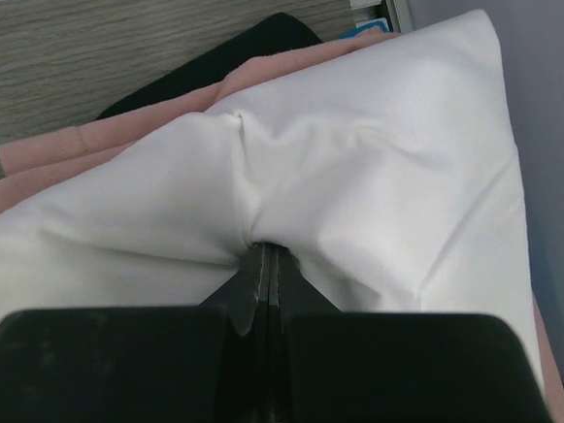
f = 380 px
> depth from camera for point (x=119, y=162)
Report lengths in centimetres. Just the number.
13.1
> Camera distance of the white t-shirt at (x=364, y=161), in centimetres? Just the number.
13.2
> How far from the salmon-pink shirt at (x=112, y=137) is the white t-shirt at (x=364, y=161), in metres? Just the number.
0.102
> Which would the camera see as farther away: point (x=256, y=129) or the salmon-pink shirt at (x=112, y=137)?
salmon-pink shirt at (x=112, y=137)
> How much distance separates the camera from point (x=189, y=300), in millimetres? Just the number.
137
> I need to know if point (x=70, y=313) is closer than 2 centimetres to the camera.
no
